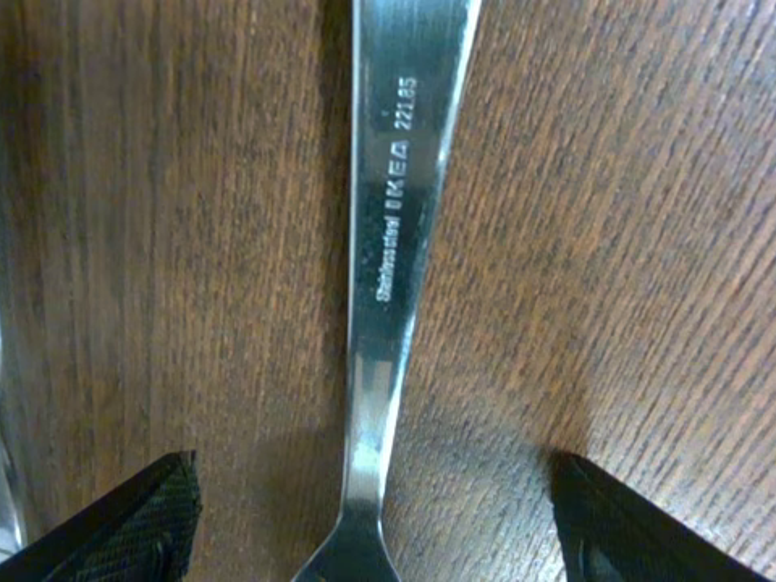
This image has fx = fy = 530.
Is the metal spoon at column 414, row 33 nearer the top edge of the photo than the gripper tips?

yes

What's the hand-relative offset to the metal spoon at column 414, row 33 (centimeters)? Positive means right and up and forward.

(0.6, 7.3, 0.1)

